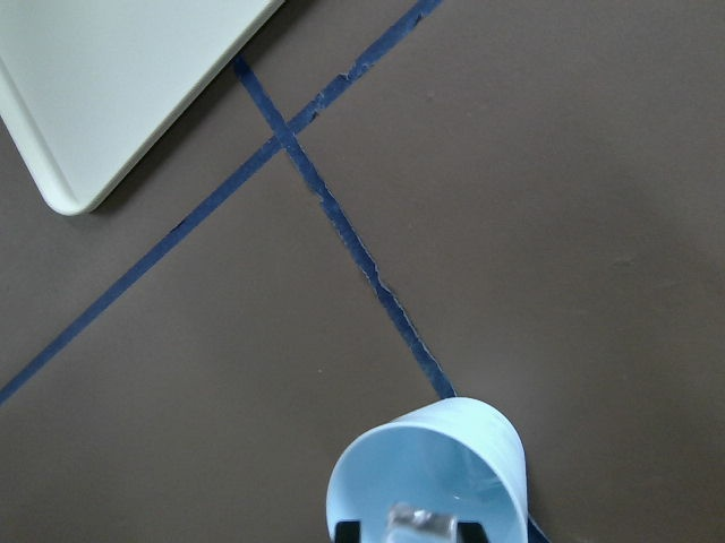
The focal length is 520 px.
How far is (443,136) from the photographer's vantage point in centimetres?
27.2

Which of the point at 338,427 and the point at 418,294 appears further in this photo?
the point at 338,427

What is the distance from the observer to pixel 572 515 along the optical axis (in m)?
0.250

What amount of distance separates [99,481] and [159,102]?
26.9 cm

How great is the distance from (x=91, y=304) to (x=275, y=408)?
0.165m

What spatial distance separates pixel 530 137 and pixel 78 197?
309mm

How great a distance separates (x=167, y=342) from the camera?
34.7cm

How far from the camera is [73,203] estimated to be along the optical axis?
372mm

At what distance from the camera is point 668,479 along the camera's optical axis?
0.768 ft

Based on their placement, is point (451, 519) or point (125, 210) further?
point (125, 210)

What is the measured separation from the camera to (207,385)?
335mm

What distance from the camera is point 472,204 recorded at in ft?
0.874

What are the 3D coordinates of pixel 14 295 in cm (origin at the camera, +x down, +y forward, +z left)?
(2.0, 40.7, 27.3)

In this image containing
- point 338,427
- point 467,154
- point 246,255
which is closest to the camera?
point 467,154

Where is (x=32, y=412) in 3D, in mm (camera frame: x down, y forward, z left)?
(110, 401, 255)

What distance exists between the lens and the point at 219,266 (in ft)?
1.081

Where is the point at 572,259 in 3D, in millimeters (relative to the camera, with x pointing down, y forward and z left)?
(-5, 248, -99)

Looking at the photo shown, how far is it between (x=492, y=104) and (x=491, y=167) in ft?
0.104

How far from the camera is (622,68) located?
0.239 metres

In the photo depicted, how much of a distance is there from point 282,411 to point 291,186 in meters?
0.134

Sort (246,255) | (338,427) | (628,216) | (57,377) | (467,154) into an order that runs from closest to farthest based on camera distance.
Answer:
(628,216) < (467,154) < (338,427) < (246,255) < (57,377)

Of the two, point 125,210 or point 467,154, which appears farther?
point 125,210

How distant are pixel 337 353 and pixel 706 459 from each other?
183 mm
